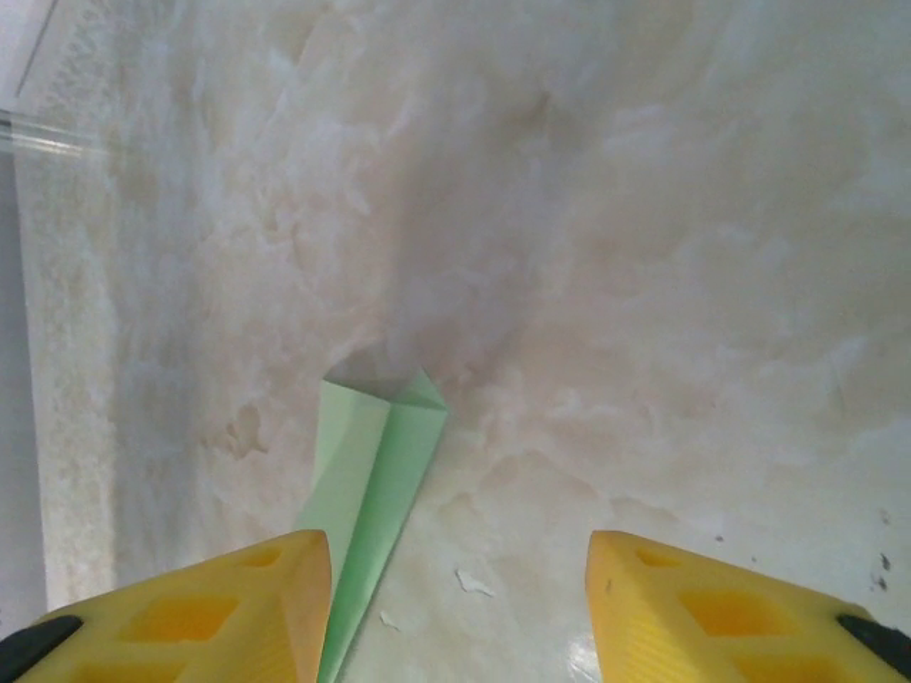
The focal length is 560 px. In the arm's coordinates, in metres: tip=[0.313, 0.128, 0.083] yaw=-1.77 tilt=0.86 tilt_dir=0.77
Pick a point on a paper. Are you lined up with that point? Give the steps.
Paper: at (375, 441)
Spot straight below the gripper: (652, 480)
Gap right in the image ≈ -0.114 m
Gap up in the image ≈ -0.004 m
Image right, in the arm's axes = (cos(yaw), sin(yaw)) = (cos(-1.77), sin(-1.77)) = (-0.198, -0.980)
Image up, in the arm's axes = (-sin(yaw), cos(yaw)) = (0.980, -0.198)
Move = gap right × image right + gap up × image up = -0.114 × (-0.198, -0.980) + (-0.004) × (0.980, -0.198) = (0.019, 0.113) m
Goal = tip + move = (0.313, 0.128) + (0.019, 0.113) = (0.332, 0.241) m
Length of the move = √(0.019² + 0.113²) = 0.115 m
Lined up (within 0.02 m)? 0.115 ≥ 0.02, so no
